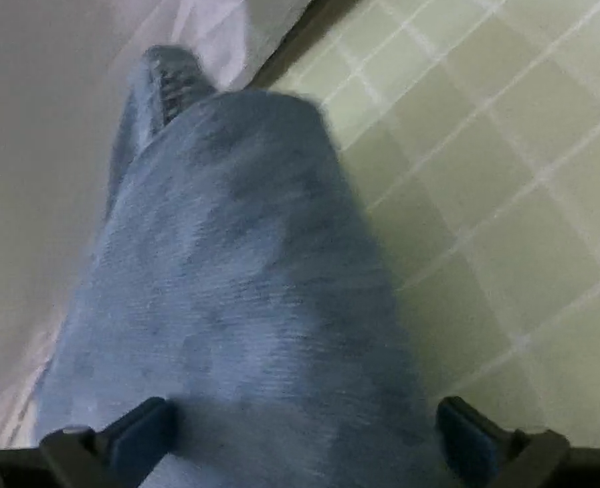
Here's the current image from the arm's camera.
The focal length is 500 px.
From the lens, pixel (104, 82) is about 33.0 cm away.
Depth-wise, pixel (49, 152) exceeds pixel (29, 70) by 6.7 cm.
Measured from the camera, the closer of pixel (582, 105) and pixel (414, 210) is pixel (582, 105).
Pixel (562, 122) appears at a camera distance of 15.8 cm.
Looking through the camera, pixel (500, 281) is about 15.7 cm away.
